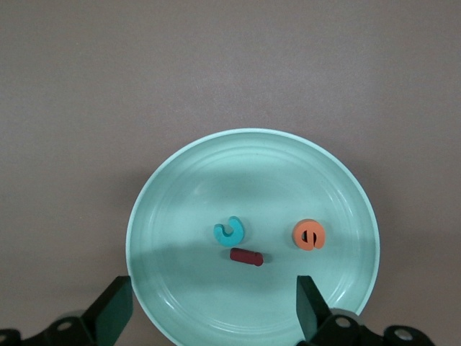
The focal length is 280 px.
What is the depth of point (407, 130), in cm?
22.7
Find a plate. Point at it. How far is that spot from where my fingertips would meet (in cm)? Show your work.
Where the fingertips would meet: at (215, 281), depth ≈ 16.4 cm
Plate: at (269, 178), depth ≈ 23.0 cm
Forward = object depth − fingertip depth = 23.0 − 16.4 = 6.6 cm
Right of the fingertips ≈ 4.1 cm
Down from the fingertips ≈ -6.0 cm
Distance = √(forward² + right² + down²) = √(6.6² + 4.1² + (-6.0)²) = 9.8 cm
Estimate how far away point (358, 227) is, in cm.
22.1
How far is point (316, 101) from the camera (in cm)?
22.6
